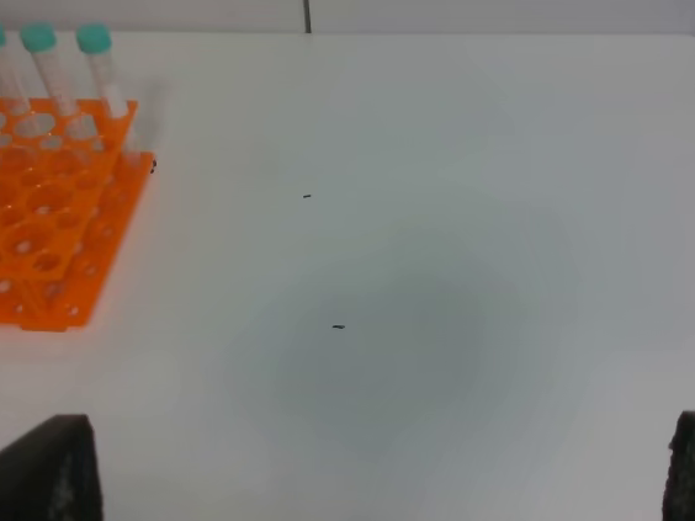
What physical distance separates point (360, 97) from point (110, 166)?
22.3cm

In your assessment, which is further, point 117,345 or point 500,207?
point 500,207

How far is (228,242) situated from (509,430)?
231mm

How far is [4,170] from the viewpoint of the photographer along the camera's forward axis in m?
0.508

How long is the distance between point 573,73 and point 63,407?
47.7 cm

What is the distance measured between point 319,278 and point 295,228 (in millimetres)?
52

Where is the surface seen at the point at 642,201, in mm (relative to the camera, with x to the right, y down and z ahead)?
(208, -42, 526)

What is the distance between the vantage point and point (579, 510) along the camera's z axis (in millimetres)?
375

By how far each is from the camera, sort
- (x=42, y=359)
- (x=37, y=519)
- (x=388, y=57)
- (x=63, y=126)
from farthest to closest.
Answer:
1. (x=388, y=57)
2. (x=63, y=126)
3. (x=42, y=359)
4. (x=37, y=519)

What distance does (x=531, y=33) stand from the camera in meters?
0.682

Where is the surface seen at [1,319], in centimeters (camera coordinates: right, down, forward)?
(-21.9, 3.8, 47.7)

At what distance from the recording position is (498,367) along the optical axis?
43.6 cm

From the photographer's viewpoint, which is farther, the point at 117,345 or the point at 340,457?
the point at 117,345

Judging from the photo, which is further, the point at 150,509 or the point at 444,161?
the point at 444,161

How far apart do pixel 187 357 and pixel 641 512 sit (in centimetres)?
26.6

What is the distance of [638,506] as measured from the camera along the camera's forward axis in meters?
0.375

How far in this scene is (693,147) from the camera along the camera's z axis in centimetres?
56.3

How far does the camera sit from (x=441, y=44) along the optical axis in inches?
26.63

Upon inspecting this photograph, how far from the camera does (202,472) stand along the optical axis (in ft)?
1.313

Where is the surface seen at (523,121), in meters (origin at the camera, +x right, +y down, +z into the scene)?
(0.140, -0.111, 0.595)

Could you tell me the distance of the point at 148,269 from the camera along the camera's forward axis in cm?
50.5

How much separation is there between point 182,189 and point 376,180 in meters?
0.145

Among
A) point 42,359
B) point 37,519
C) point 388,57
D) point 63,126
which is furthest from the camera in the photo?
point 388,57
